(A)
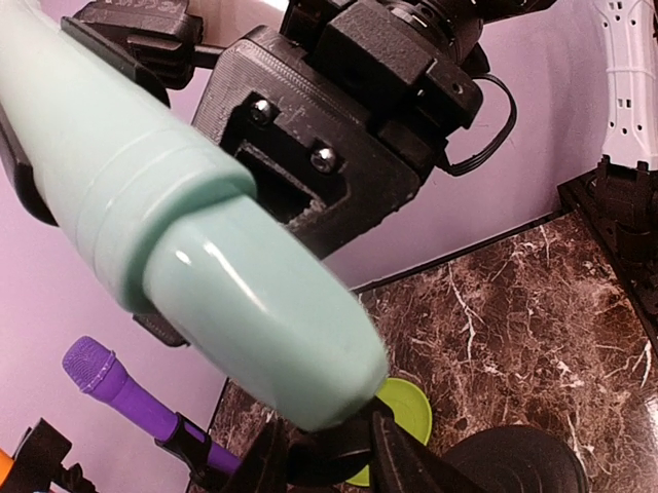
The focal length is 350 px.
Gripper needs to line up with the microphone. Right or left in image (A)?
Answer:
left
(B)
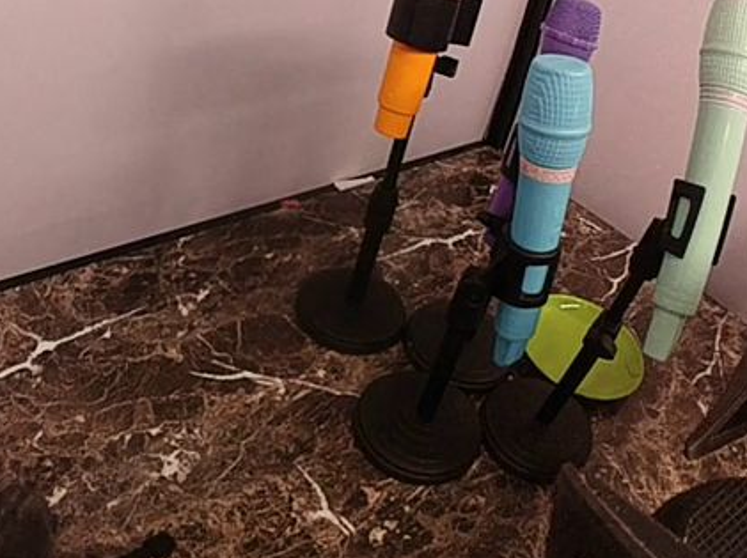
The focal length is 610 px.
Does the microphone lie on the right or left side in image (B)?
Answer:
right
